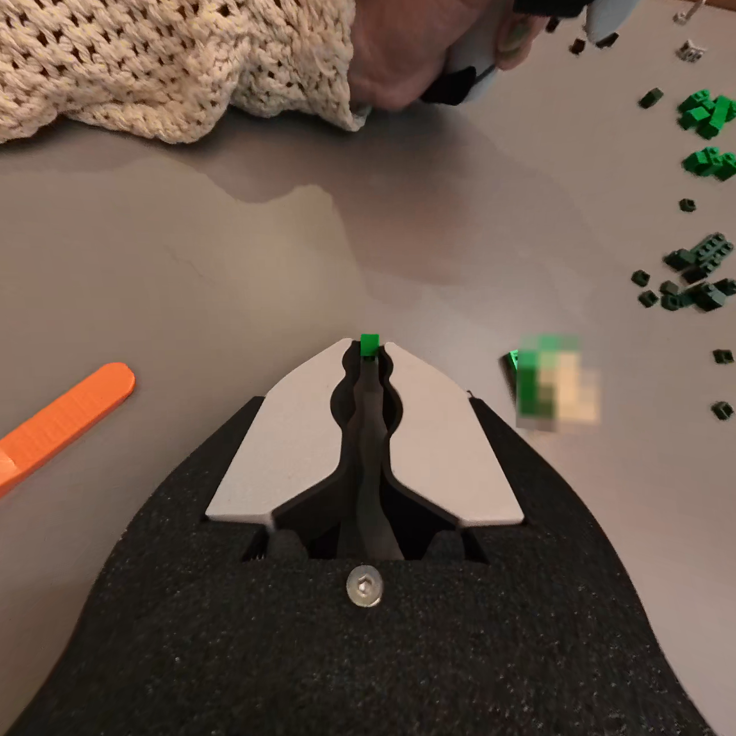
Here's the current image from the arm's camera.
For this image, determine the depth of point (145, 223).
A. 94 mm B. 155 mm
B
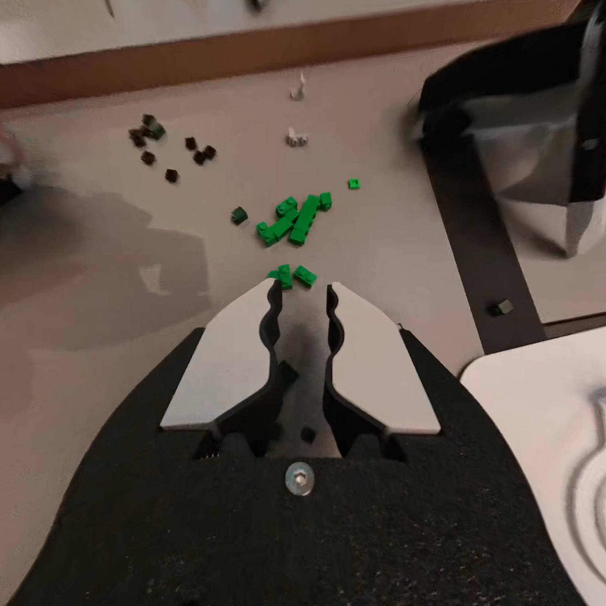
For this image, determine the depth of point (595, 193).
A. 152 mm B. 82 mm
A
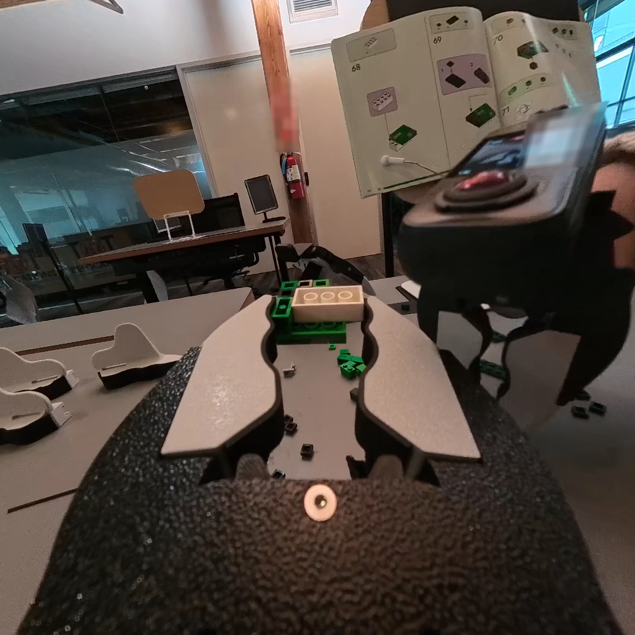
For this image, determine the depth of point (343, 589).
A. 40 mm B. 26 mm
A
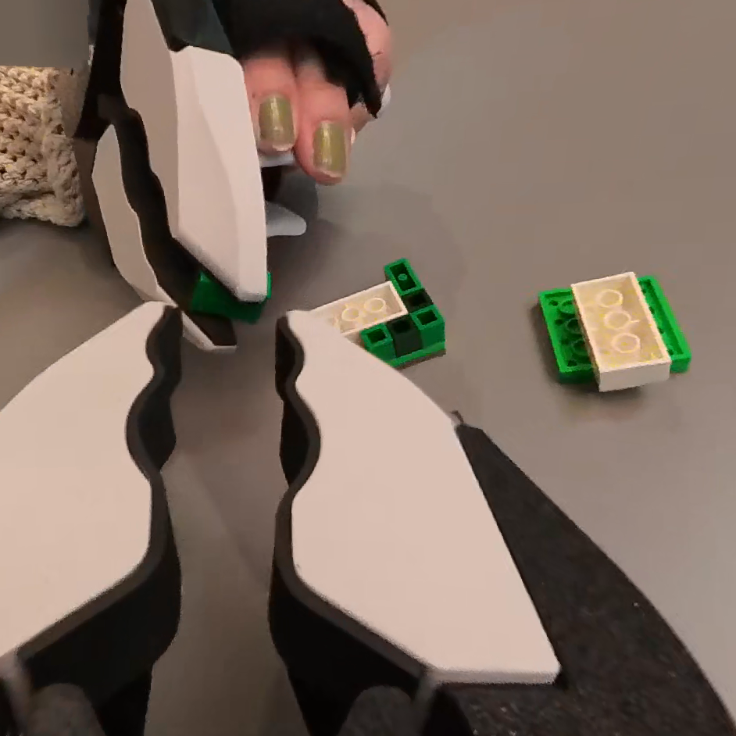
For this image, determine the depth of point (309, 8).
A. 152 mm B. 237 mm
A
